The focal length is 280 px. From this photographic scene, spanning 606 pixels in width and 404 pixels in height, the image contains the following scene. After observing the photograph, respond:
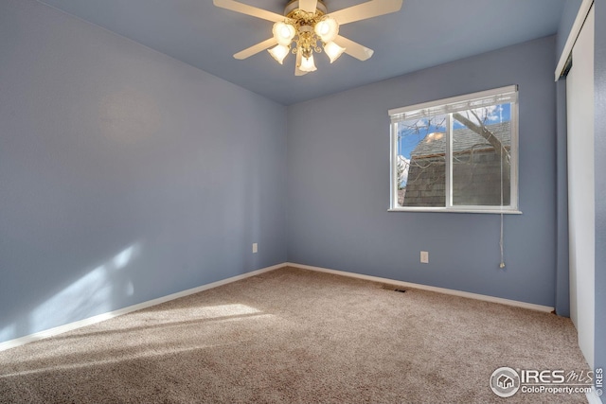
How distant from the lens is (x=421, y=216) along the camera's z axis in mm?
2988

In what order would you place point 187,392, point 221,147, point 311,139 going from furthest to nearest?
point 311,139 → point 221,147 → point 187,392

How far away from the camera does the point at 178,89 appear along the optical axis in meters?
2.77

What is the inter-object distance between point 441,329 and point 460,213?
4.00 ft

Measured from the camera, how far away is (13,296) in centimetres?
182

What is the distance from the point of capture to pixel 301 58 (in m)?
2.03

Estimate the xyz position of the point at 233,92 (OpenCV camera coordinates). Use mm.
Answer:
(-839, -1325, 3322)

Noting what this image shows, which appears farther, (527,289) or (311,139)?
(311,139)

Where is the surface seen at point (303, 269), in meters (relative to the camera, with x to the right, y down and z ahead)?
(0.01, 0.94, 3.87)

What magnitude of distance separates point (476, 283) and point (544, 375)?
1.22 m

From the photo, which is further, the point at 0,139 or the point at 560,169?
the point at 560,169

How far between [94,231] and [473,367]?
9.20ft

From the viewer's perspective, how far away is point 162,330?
81.0 inches

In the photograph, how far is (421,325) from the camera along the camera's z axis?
2100 mm

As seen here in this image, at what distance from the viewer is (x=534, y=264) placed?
2.39 metres

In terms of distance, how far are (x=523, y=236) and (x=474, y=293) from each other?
27.4 inches

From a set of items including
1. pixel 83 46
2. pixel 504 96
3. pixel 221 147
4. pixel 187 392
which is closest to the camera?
pixel 187 392

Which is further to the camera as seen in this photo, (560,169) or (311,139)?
(311,139)

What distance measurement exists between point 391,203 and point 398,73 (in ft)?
4.76

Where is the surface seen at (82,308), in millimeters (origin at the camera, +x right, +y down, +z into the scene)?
(-1706, 829, 2135)

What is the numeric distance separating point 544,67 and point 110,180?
149 inches

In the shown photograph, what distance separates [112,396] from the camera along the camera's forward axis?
135 cm

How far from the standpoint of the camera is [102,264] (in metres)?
2.24
